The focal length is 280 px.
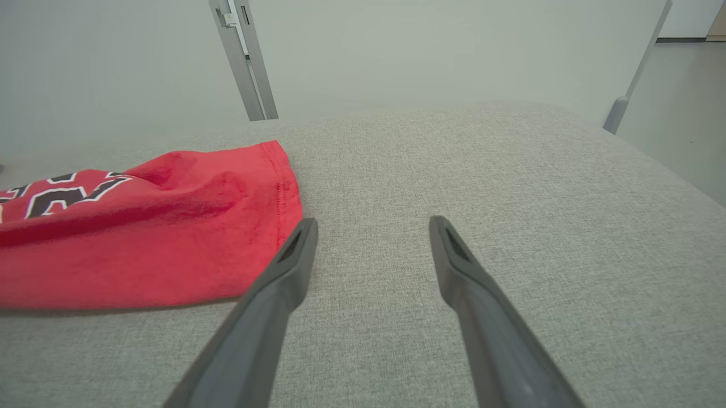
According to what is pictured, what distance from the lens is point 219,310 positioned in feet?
0.578

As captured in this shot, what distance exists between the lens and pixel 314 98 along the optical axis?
2.313 ft

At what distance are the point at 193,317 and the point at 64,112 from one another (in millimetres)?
886

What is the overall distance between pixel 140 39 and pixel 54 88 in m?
0.279

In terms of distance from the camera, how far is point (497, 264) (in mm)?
190

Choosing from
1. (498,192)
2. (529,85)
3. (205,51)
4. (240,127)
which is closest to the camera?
(498,192)

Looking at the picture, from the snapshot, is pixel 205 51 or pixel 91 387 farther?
pixel 205 51

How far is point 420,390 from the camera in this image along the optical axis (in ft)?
0.463

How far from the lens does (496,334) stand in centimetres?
6.3

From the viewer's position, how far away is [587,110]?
764 millimetres

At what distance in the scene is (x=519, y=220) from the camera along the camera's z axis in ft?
0.719

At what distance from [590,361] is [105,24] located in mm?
933

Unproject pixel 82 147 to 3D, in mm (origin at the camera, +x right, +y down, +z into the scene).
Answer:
(-411, -82, 396)

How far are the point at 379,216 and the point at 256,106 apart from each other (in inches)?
24.22

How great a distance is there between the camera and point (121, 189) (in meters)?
0.199

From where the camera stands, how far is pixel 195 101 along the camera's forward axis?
69.2cm

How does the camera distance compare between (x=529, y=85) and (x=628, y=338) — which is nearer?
(x=628, y=338)

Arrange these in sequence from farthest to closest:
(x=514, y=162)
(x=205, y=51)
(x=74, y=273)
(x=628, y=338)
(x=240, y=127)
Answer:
(x=205, y=51)
(x=240, y=127)
(x=514, y=162)
(x=74, y=273)
(x=628, y=338)

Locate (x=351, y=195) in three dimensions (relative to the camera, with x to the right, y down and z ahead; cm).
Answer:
(-0.9, -0.7, 25.2)

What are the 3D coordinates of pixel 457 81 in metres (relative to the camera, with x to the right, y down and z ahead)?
(0.241, -0.306, 0.699)

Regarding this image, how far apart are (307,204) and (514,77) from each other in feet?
2.316

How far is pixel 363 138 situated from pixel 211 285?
0.230 metres

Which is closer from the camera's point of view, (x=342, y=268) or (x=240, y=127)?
(x=342, y=268)
